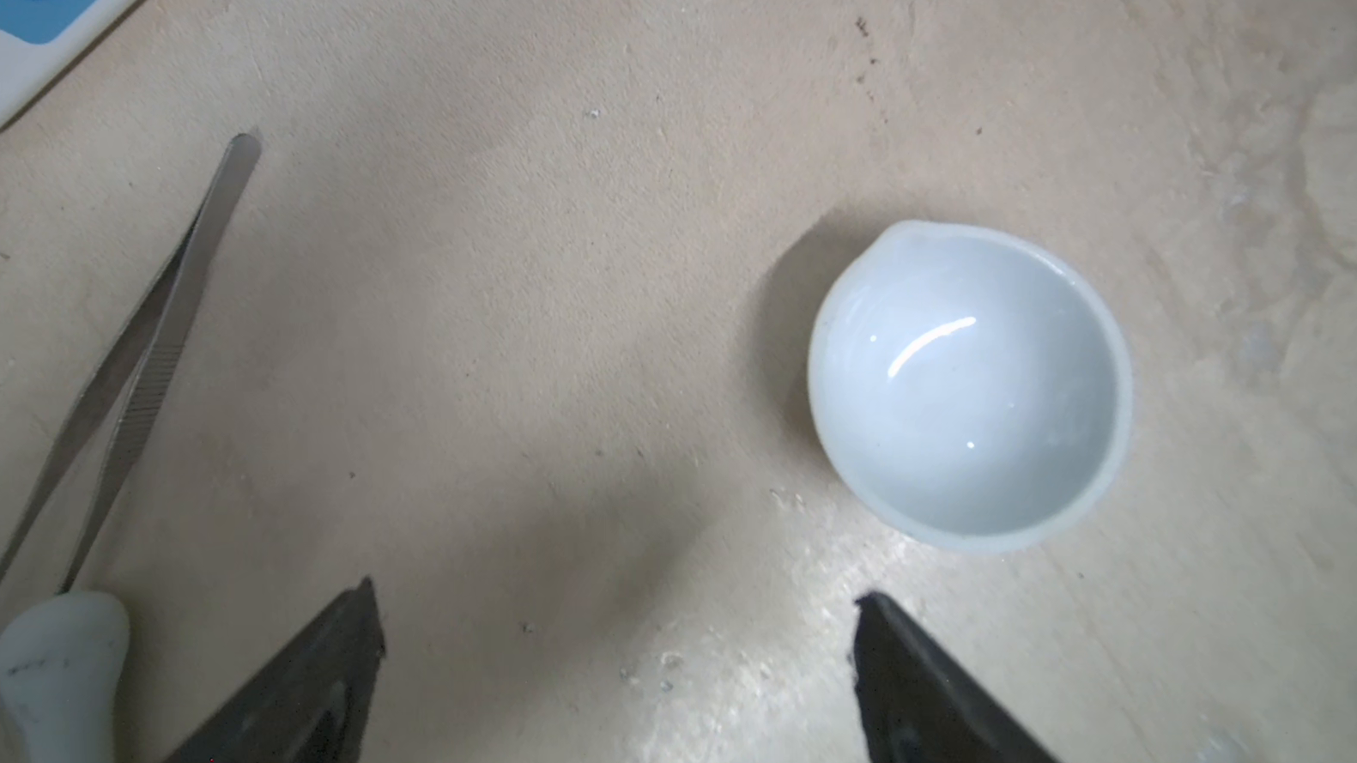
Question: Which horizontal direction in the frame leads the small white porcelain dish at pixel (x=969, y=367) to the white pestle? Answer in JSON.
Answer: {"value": "left"}

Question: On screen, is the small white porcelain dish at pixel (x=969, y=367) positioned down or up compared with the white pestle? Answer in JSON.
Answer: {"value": "up"}

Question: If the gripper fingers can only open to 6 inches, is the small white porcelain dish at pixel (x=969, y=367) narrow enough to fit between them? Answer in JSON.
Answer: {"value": true}

